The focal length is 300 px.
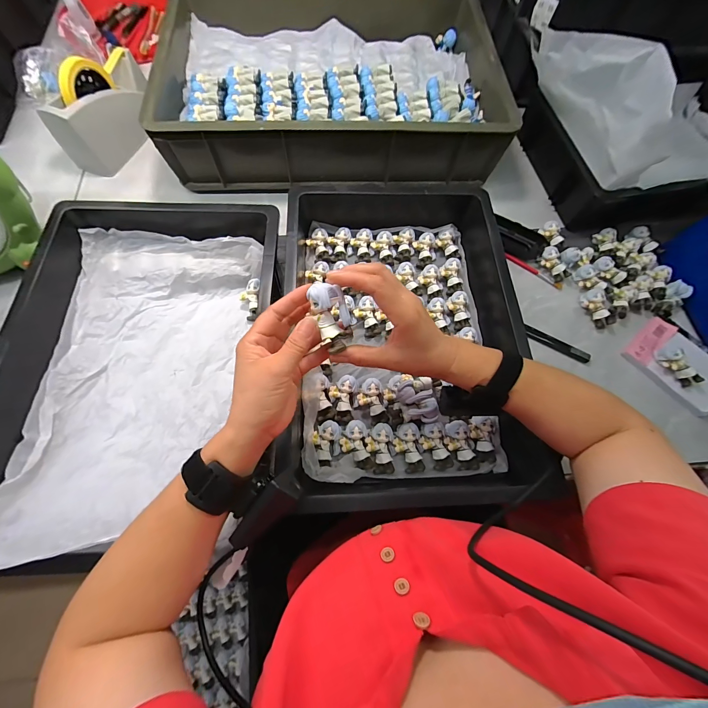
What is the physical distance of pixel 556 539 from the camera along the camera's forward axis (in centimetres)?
28.4

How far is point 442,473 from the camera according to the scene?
1.280 ft

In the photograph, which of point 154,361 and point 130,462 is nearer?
point 130,462

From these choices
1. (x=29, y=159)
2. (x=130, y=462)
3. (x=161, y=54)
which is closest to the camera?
(x=130, y=462)

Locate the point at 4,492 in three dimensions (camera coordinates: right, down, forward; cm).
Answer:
(-38.4, 15.3, 33.2)

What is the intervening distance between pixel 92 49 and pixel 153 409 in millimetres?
725

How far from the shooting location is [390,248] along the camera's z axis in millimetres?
510

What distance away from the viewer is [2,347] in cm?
33.8

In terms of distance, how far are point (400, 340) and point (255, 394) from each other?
5.09 inches

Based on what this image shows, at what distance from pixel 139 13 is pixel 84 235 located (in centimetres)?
64.8

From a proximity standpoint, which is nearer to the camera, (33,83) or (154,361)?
(154,361)

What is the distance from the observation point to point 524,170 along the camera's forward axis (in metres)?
0.566

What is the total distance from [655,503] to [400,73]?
0.754 meters

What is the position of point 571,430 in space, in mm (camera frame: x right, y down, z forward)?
(207, 73, 289)

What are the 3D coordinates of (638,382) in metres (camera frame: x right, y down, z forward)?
(0.403, 0.041, 0.429)

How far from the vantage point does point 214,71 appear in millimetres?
541

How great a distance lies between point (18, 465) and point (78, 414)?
0.237ft

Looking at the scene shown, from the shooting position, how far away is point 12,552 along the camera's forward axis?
0.278 m

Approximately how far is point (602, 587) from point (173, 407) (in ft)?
1.477

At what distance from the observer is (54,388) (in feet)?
1.252

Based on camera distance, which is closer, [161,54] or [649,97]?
[649,97]

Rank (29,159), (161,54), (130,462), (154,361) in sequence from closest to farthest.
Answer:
(130,462) < (154,361) < (161,54) < (29,159)

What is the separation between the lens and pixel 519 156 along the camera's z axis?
57.3 cm
